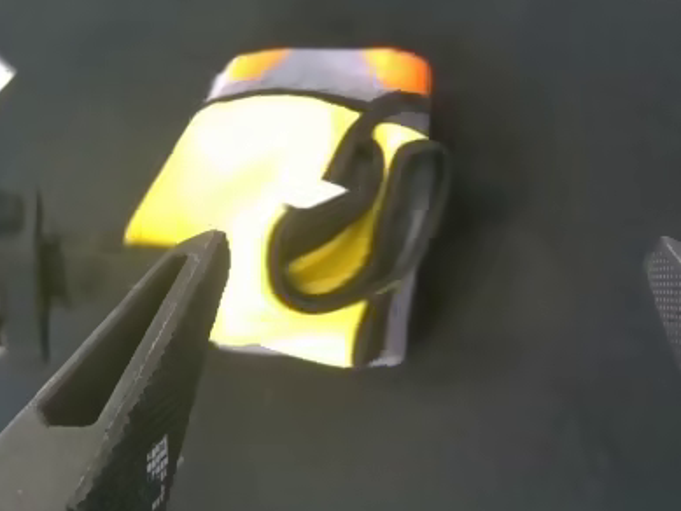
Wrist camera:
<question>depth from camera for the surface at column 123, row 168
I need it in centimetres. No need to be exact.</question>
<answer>About 48 cm from the camera.</answer>
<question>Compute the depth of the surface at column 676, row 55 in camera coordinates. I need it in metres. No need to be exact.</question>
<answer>About 0.33 m from the camera.</answer>
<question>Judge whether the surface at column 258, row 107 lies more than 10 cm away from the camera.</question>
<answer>yes</answer>
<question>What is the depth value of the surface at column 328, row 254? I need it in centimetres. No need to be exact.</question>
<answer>About 30 cm from the camera.</answer>
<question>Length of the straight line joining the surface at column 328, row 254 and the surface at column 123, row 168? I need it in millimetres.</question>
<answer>About 259 mm apart.</answer>
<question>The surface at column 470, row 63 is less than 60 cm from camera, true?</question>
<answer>yes</answer>
